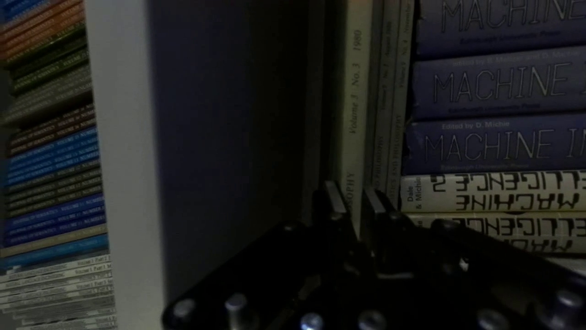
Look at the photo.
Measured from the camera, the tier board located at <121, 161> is 11.2 centimetres away.
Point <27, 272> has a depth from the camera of 28.7 centimetres.
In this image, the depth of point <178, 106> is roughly 11.7 centimetres.
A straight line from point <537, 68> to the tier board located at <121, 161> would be 23.6 centimetres long.
